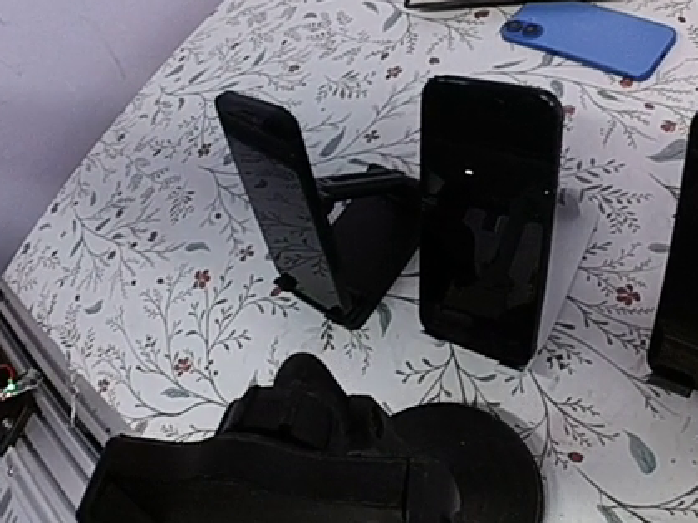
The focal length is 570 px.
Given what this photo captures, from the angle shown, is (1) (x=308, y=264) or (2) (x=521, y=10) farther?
(2) (x=521, y=10)

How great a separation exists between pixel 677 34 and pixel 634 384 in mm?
295

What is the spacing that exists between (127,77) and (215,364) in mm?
554

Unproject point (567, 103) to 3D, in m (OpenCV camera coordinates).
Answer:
(0.163, -0.120, 0.393)

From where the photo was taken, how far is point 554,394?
0.959ft

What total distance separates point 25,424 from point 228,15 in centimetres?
57.1

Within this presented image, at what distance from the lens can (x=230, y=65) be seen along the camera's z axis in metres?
0.640

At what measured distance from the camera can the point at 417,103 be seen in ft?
1.515

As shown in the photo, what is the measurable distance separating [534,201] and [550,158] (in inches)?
0.90

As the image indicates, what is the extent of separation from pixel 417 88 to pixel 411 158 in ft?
0.269

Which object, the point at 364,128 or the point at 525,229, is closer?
the point at 525,229

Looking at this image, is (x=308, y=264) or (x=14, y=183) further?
(x=14, y=183)

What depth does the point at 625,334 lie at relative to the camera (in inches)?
11.43

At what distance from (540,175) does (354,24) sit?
16.03 inches

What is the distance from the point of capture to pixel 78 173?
2.221 feet

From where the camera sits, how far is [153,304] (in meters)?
0.474

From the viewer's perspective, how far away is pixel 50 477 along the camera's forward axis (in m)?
0.425

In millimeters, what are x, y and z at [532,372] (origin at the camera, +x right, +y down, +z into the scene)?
(103, 64, 304)

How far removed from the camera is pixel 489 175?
254mm

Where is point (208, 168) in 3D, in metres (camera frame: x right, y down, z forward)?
(-0.139, -0.091, 0.542)

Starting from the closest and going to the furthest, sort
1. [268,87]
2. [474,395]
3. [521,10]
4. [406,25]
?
1. [474,395]
2. [521,10]
3. [406,25]
4. [268,87]

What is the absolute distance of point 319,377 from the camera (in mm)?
138

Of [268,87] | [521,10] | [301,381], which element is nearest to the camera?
[301,381]
